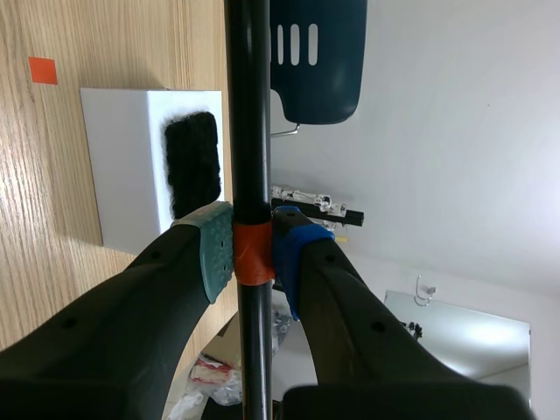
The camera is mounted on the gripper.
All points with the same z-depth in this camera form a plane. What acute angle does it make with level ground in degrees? About 68 degrees.
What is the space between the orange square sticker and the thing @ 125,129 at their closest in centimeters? About 2.0 centimetres.
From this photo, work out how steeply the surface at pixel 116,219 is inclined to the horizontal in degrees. About 90 degrees.
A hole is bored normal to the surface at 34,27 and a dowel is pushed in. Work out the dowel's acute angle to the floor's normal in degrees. About 0 degrees.
